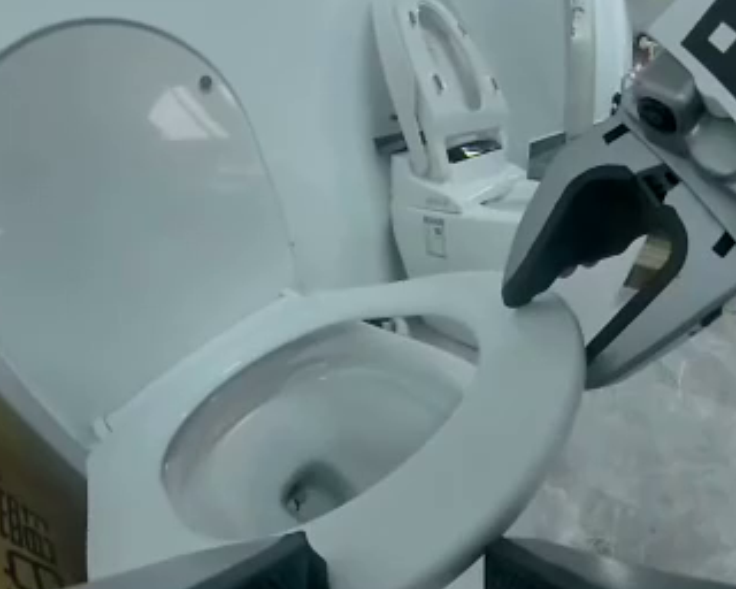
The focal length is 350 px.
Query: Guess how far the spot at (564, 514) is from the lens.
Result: 20.8 inches
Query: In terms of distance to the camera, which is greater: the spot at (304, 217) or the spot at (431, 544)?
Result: The spot at (304, 217)
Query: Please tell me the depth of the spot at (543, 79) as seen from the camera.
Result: 73.7 inches
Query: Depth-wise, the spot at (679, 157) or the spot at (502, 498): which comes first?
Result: The spot at (502, 498)
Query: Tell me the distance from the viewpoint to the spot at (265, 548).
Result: 2.7 inches
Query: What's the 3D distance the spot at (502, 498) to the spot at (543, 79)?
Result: 97.6 inches
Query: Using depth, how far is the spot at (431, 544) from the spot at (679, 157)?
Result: 6.8 inches
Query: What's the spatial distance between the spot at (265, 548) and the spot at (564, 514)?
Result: 28.1 inches
